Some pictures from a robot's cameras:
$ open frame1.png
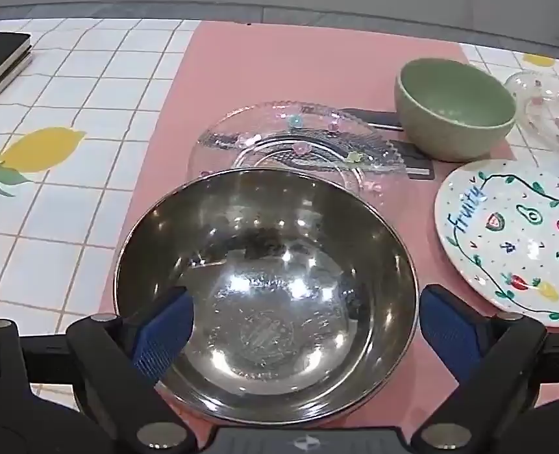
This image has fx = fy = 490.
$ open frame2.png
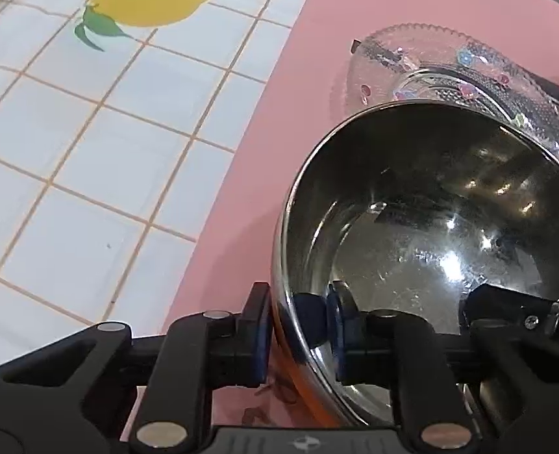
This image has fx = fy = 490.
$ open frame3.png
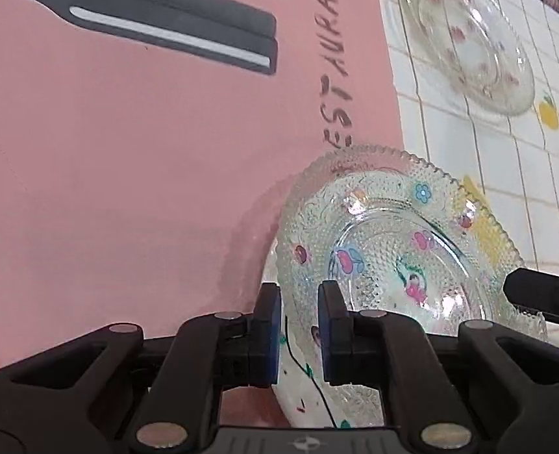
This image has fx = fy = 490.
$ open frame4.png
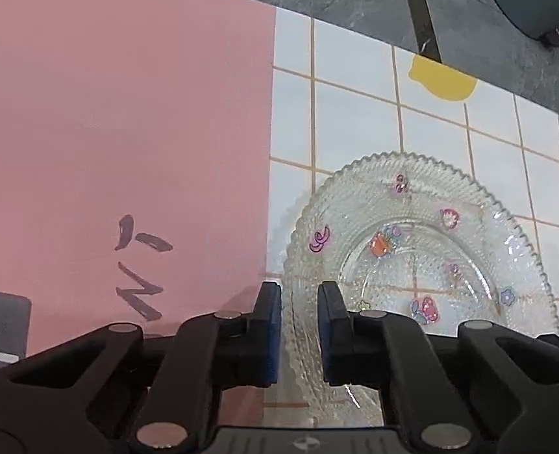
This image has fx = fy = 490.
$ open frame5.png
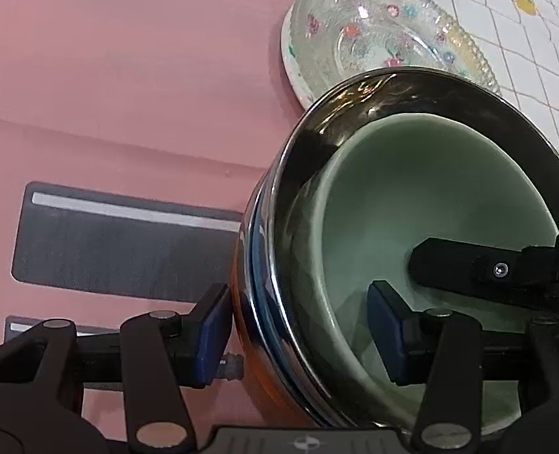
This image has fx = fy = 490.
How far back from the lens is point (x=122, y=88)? 219 mm
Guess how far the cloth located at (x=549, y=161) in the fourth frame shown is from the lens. 286 mm
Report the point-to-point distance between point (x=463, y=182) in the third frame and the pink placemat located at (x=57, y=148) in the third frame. 230 mm
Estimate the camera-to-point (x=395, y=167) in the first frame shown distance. 339 mm
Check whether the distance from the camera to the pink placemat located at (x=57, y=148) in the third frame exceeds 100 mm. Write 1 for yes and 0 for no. 1
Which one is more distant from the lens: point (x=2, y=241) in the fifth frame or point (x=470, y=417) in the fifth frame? point (x=2, y=241) in the fifth frame
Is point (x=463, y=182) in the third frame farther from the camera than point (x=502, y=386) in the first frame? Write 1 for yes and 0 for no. 1
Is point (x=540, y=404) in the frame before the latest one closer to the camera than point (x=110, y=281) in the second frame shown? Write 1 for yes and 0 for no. 1
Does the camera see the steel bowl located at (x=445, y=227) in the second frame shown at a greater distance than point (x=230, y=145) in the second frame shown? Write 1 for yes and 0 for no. 0
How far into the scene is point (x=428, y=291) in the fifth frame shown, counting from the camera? 167 mm
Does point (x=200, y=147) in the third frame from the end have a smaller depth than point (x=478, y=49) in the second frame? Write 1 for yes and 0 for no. 1
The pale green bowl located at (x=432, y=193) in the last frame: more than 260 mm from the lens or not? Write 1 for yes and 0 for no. 0
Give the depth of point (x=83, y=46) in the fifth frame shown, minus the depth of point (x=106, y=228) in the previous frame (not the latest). 55 mm
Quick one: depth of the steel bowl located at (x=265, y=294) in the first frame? 228 mm
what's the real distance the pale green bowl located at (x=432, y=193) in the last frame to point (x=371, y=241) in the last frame 28 mm
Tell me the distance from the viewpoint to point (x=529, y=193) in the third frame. 323 mm
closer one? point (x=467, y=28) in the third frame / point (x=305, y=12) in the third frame point (x=305, y=12) in the third frame
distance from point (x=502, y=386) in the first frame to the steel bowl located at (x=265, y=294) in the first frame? 163 mm
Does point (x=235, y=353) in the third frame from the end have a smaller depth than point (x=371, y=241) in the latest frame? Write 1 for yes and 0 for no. 1
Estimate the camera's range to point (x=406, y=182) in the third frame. 215 mm
